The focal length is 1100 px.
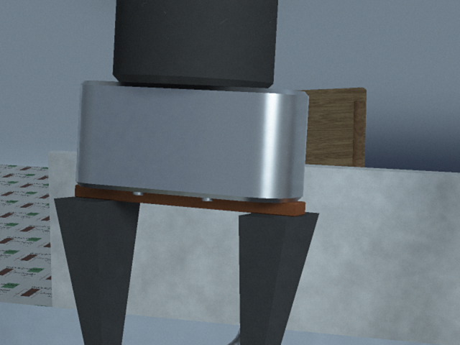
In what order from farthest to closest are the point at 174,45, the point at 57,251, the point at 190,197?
the point at 57,251, the point at 190,197, the point at 174,45

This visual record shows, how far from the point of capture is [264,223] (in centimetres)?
46.8

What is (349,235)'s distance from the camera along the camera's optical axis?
1592mm

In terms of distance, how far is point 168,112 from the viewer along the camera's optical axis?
48.5cm

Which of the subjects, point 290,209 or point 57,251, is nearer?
point 290,209

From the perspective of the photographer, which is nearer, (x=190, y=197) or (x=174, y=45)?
(x=174, y=45)

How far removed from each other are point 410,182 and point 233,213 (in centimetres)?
26.5

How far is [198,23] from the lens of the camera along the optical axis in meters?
0.47

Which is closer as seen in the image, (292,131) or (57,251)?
(292,131)

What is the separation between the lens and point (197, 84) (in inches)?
18.51

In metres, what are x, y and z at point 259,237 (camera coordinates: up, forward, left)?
(-0.028, 0.471, -0.013)

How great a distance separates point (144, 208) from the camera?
65.84 inches

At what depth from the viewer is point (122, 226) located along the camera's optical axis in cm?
52.4

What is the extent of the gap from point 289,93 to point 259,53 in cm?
2.3

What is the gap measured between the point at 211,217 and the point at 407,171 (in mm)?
300

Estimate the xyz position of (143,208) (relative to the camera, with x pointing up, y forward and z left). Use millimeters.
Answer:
(-54, 1673, 131)

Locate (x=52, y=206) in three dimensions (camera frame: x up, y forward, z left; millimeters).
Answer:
(-53, 1714, 275)

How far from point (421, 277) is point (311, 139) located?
3.646 feet

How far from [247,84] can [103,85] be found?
6.7 cm

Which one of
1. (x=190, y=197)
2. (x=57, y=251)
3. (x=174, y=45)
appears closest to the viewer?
(x=174, y=45)

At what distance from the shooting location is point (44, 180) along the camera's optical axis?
5.80 m

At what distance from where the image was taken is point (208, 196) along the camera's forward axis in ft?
1.58

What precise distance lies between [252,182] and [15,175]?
5576 mm
